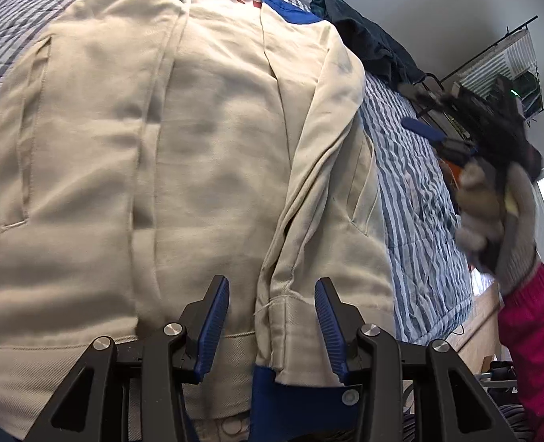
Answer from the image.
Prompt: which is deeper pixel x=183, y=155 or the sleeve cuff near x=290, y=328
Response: pixel x=183, y=155

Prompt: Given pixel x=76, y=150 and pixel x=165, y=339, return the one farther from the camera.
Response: pixel x=76, y=150

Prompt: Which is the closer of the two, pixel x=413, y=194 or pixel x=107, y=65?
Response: pixel x=107, y=65

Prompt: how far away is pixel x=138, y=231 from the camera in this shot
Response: around 11.9 centimetres

